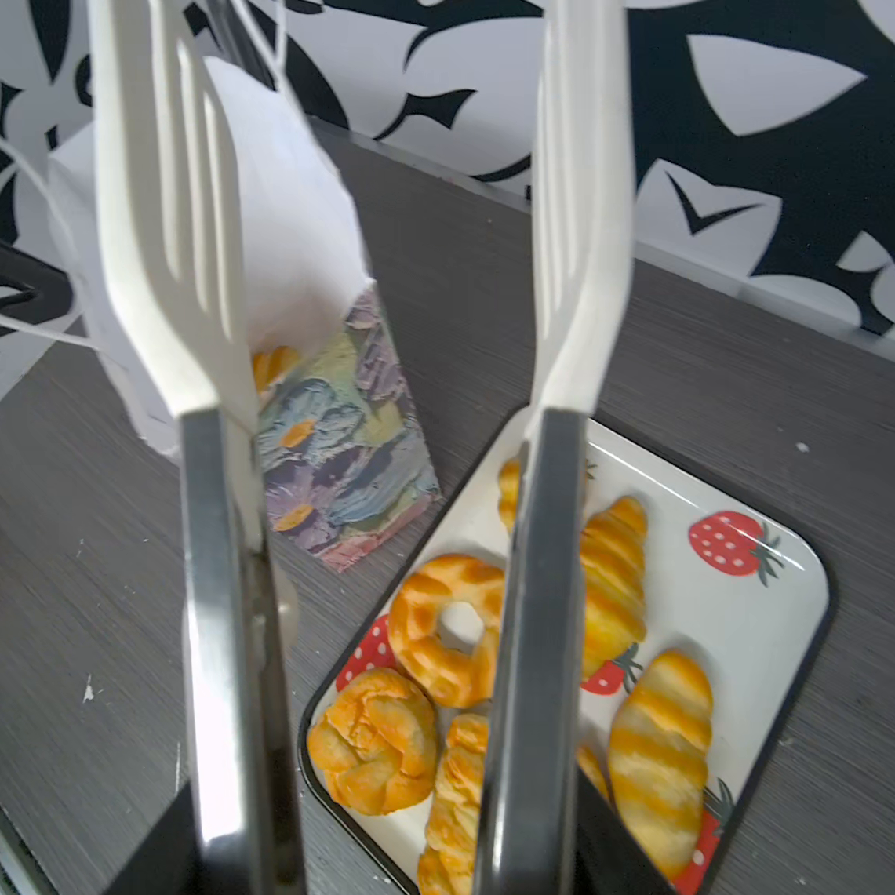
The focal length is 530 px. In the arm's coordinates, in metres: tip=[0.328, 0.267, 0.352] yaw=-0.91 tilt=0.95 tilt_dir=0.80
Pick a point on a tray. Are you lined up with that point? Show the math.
Tray: at (745, 617)
Spot straight below the gripper: (469, 734)
Gap right in the image ~ 0.203 m
Gap up in the image ~ 0.069 m
Image right, in the arm's axes = (cos(yaw), sin(yaw)) = (cos(-0.91), sin(-0.91)) = (0.614, -0.790)
Image up, in the arm's axes = (-sin(yaw), cos(yaw)) = (0.790, 0.614)
Move = gap right * image right + gap up * image up = 0.203 * (0.614, -0.790) + 0.069 * (0.790, 0.614) = (0.179, -0.118) m
New position = tip + move = (0.328, 0.267) + (0.179, -0.118) = (0.507, 0.149) m
Length of the move = sqrt(0.179**2 + (-0.118)**2) = 0.214 m
Lined up (within 0.02 m)? 0.214 >= 0.02, so no
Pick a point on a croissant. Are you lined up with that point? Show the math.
Croissant: at (661, 725)
Spot straight below the gripper: (469, 734)
Gap right in the image ~ 0.123 m
Gap up in the image ~ 0.004 m
Image right, in the arm's axes = (cos(yaw), sin(yaw)) = (cos(-0.91), sin(-0.91)) = (0.614, -0.790)
Image up, in the arm's axes = (-sin(yaw), cos(yaw)) = (0.790, 0.614)
Move = gap right * image right + gap up * image up = 0.123 * (0.614, -0.790) + 0.004 * (0.790, 0.614) = (0.079, -0.095) m
New position = tip + move = (0.328, 0.267) + (0.079, -0.095) = (0.407, 0.172) m
Length of the move = sqrt(0.079**2 + (-0.095)**2) = 0.124 m
Lined up (within 0.02 m)? 0.124 >= 0.02, so no
